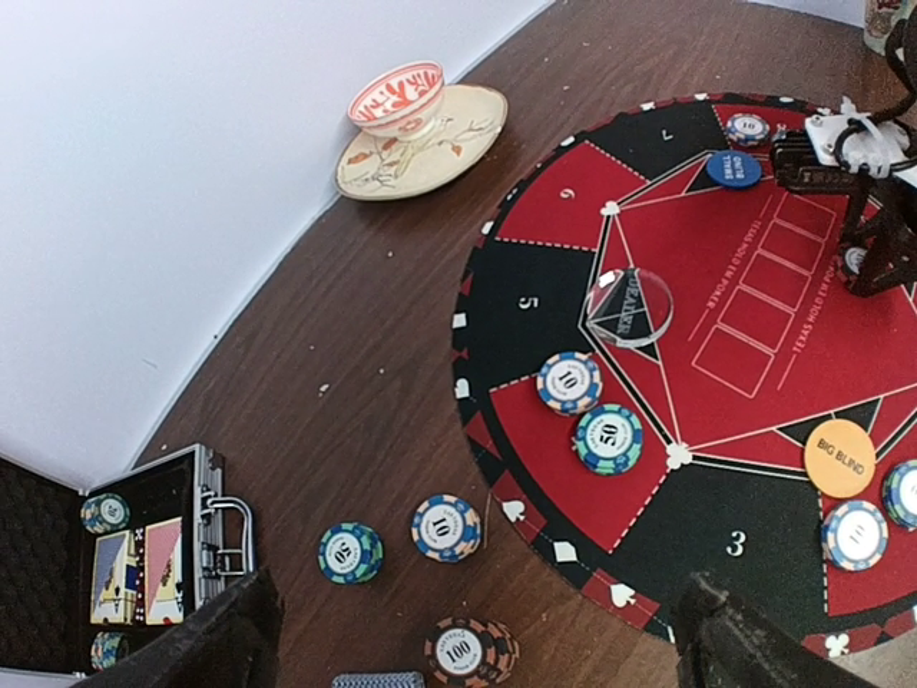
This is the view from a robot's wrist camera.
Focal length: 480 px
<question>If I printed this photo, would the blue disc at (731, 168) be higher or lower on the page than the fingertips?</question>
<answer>In the photo, the blue disc at (731, 168) appears higher than the fingertips.</answer>
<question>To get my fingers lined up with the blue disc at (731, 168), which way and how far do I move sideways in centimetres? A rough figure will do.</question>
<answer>The left/right displacement of the blue disc at (731, 168) relative to the tool tip is 21cm to the right.</answer>
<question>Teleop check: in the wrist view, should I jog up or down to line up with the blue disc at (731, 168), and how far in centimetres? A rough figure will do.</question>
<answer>From the hand camera's perspective, the blue disc at (731, 168) is offset from the gripper centerline by 9cm up.</answer>
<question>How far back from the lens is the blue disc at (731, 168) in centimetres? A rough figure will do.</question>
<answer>Looking through the camera, the blue disc at (731, 168) is about 34cm away.</answer>
